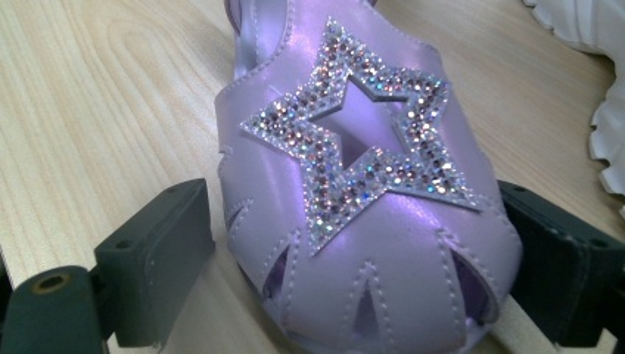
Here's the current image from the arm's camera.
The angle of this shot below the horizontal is 61°.
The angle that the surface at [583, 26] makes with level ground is 90°.
